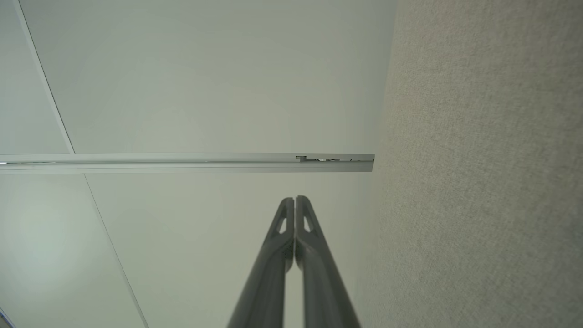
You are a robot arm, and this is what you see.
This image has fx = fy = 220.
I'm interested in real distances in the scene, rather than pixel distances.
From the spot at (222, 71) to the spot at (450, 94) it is sixty-one centimetres.
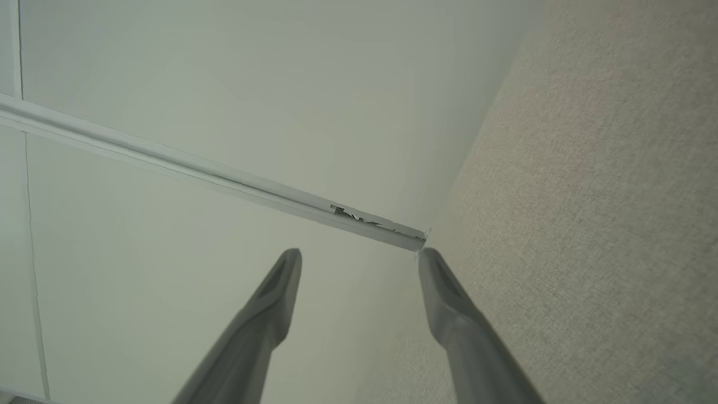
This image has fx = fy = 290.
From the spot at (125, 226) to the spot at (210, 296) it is twenty-nine centimetres.
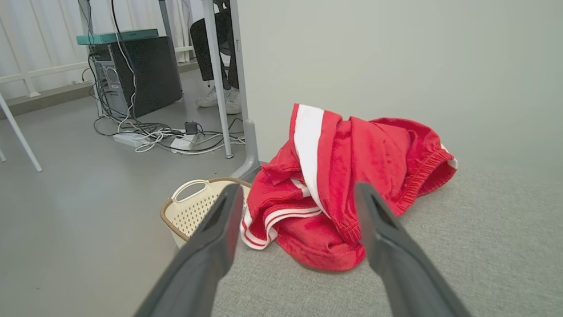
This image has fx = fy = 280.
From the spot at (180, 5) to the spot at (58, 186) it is two hundred fifty-one centimetres.
